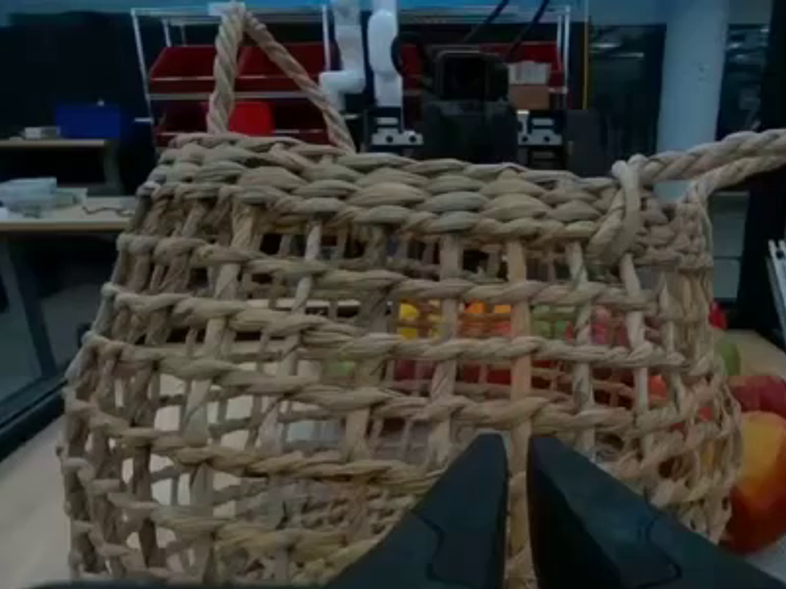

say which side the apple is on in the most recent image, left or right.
right

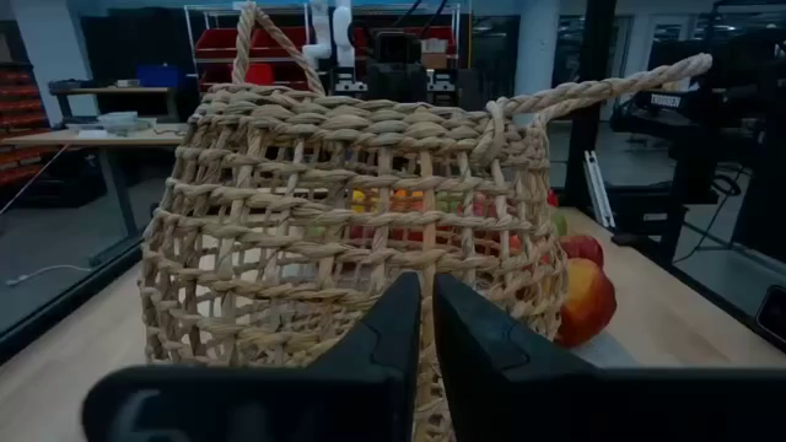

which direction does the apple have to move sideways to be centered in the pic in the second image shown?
left

